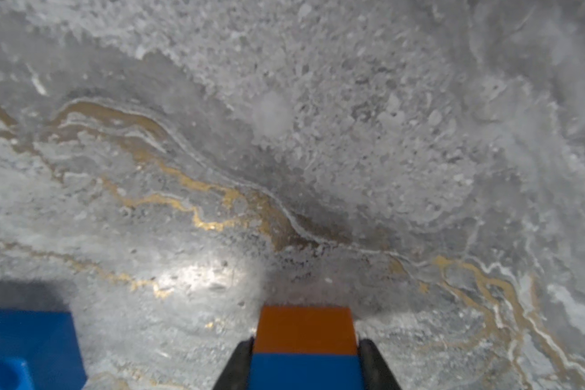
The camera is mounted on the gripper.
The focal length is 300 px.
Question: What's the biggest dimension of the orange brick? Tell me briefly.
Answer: The longest measurement of the orange brick is around 29mm.

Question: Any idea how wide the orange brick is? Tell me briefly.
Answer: The estimated width of the orange brick is 14mm.

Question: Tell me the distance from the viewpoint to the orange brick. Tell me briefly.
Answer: From the viewpoint of this photo, the orange brick is 90mm away.

